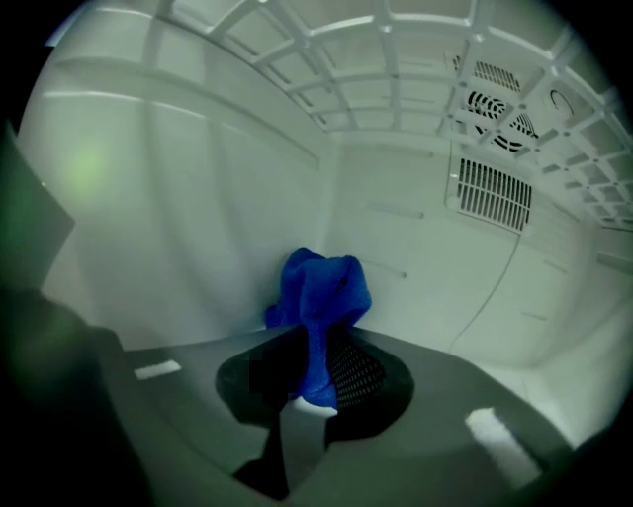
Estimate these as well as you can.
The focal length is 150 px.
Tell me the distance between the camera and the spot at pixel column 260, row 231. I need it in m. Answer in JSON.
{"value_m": 0.097}
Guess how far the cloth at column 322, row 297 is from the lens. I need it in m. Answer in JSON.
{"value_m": 0.097}
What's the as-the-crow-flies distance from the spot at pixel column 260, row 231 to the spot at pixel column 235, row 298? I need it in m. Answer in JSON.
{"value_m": 0.049}
